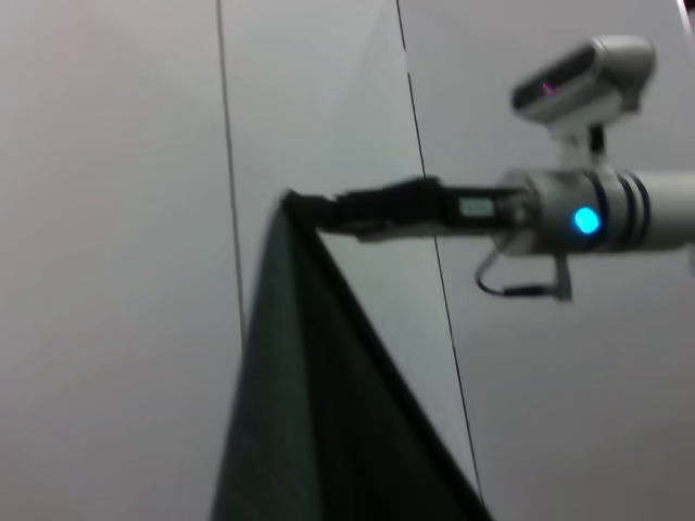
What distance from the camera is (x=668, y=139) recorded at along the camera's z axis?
798 millimetres

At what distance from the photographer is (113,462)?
0.524 m

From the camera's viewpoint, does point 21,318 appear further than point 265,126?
No

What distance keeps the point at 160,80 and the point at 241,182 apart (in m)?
0.127

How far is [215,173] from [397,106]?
35.3 centimetres

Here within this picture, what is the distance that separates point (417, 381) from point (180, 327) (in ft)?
1.131

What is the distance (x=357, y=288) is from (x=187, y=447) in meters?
0.294

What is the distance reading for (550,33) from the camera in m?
0.890

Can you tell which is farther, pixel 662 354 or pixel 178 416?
pixel 662 354

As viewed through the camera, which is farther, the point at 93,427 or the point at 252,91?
the point at 252,91

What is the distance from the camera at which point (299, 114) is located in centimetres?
78.4

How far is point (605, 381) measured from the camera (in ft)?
2.622

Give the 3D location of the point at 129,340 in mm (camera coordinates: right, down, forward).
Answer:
(-177, 65, 561)

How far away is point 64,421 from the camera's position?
50.8 centimetres

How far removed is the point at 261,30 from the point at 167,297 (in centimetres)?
35.9

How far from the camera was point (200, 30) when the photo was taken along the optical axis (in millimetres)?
713

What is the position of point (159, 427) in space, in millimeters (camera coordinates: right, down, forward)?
(-152, 137, 559)

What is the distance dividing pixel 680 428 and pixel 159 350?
0.576 meters

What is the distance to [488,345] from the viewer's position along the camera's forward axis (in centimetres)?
88.1

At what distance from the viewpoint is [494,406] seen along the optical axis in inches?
34.16

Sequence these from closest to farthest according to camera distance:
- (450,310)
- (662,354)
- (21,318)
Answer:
(21,318), (662,354), (450,310)

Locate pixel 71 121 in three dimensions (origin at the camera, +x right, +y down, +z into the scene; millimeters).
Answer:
(-234, -124, 581)

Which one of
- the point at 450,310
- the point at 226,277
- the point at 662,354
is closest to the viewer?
the point at 226,277
